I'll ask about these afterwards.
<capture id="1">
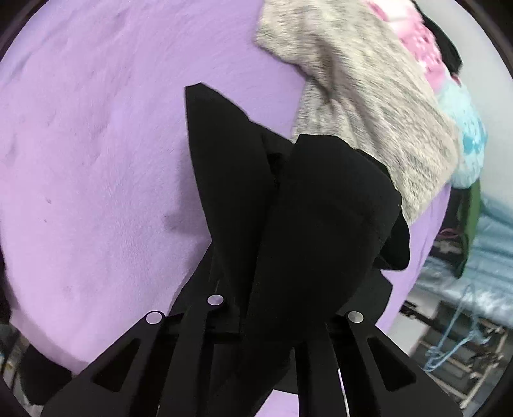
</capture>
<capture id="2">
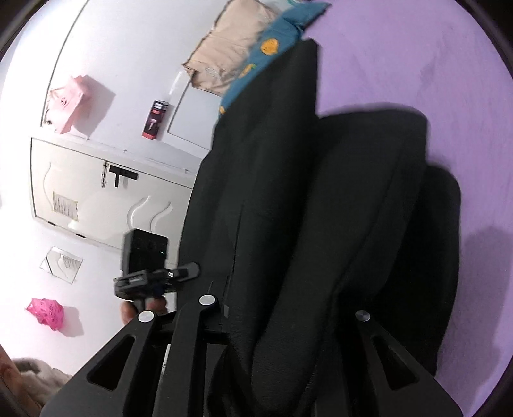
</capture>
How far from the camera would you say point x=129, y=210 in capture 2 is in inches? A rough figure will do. 56 inches.
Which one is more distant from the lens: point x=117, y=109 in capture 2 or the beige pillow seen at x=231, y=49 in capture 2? Point x=117, y=109 in capture 2.
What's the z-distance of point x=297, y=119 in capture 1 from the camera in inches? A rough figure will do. 10 inches.
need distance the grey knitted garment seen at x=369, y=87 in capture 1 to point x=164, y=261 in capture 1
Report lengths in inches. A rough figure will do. 14 inches.
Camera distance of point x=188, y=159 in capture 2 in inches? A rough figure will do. 51 inches.
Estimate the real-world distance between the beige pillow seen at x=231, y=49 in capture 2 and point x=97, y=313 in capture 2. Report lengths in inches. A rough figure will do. 86 inches.
